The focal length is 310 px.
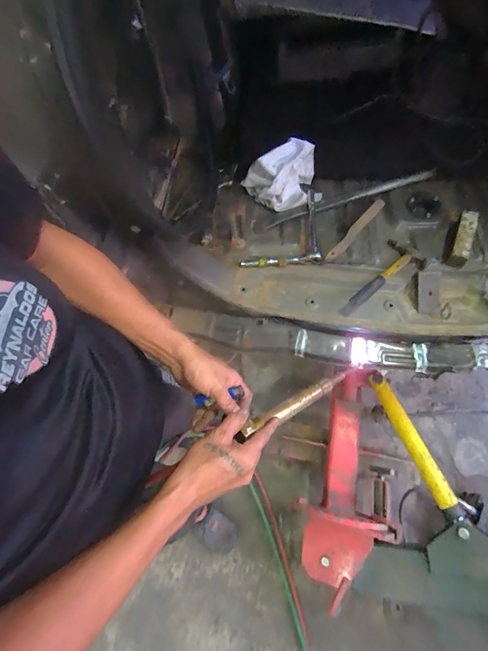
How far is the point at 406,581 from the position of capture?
89.7 centimetres

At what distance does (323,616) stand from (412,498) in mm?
494

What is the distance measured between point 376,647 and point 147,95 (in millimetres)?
1806

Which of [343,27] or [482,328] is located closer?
[482,328]

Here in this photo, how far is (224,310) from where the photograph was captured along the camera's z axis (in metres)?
0.734

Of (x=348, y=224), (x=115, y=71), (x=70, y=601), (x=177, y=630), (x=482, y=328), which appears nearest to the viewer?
(x=70, y=601)

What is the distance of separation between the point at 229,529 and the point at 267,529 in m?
0.138

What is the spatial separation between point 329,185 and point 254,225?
250mm

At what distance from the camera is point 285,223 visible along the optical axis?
772mm

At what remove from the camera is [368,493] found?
121.0 centimetres

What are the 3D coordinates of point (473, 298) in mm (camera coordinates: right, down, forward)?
(536, -69, 658)

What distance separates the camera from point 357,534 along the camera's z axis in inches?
38.74

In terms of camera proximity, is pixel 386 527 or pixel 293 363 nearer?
pixel 386 527

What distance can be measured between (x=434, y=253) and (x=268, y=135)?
2.132ft

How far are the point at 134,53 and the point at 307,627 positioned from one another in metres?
1.825

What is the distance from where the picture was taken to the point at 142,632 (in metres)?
1.193

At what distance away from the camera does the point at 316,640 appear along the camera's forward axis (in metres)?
1.115

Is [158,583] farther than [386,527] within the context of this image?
Yes

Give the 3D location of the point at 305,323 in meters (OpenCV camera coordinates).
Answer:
(0.147, -0.015, 0.696)

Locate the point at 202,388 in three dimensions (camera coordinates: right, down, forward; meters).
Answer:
(-0.055, 0.083, 0.473)

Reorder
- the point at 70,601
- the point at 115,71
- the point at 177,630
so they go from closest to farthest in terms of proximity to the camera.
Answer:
the point at 70,601, the point at 115,71, the point at 177,630

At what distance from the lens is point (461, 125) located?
2.238 feet

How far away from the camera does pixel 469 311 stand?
0.653 m
